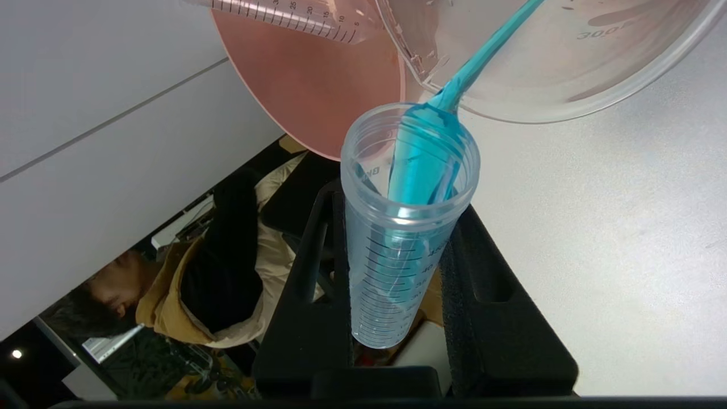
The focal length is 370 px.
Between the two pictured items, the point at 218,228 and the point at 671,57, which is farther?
the point at 218,228

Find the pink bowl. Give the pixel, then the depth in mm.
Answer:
(306, 86), 265 mm

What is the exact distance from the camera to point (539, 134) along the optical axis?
222 millimetres

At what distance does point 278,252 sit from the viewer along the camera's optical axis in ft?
3.16

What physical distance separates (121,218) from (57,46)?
12.79 inches

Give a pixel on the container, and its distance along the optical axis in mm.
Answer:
(574,86), 98 mm

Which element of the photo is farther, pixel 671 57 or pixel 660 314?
pixel 660 314

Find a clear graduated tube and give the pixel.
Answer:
(296, 17)

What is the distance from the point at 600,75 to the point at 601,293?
0.23m

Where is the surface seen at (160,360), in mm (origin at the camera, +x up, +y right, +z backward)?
(-1043, -1310, -2387)

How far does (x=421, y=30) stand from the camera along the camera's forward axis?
0.377ft

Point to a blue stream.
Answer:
[483, 54]

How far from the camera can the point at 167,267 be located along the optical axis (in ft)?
3.17

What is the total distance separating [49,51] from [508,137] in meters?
0.31

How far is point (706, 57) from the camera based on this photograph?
150 mm

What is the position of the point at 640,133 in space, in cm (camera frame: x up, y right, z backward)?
(3.4, 14.2, -18.4)

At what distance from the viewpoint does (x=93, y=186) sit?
1.304 feet

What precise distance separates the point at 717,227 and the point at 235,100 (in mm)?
497

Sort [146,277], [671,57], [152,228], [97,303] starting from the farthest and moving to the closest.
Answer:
1. [146,277]
2. [97,303]
3. [152,228]
4. [671,57]

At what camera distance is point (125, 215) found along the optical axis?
51.7 centimetres

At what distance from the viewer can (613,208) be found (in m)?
0.22
